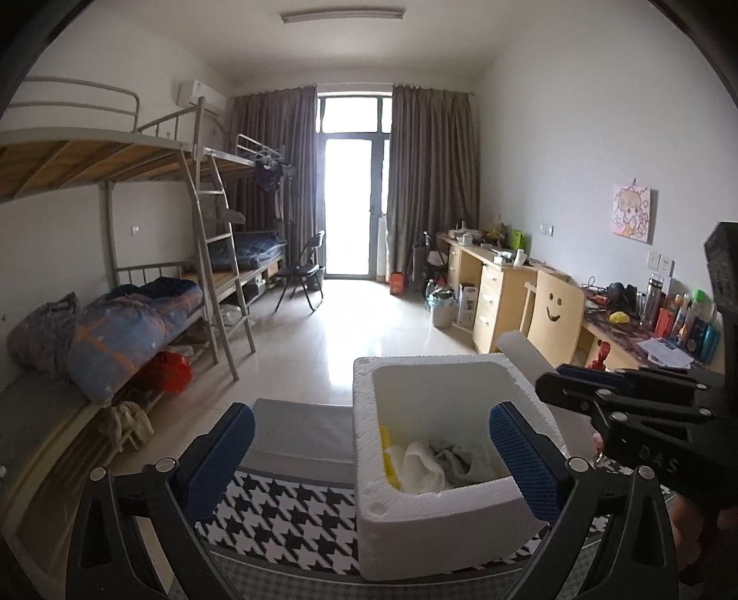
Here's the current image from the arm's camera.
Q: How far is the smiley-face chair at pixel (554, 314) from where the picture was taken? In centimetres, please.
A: 104.8
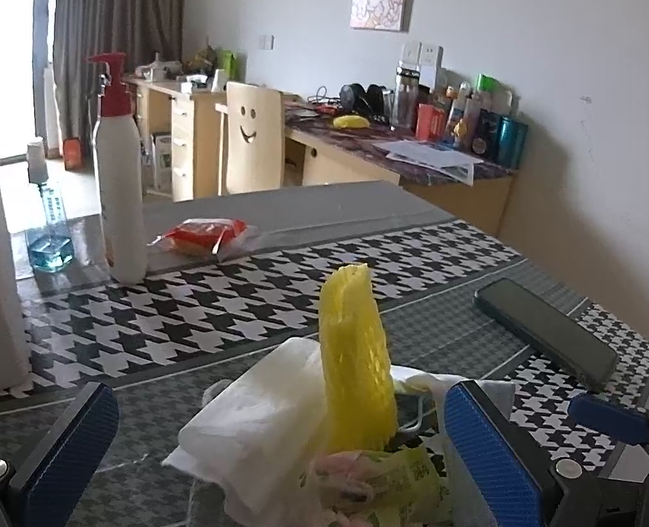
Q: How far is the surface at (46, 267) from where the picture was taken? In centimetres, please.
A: 31.3
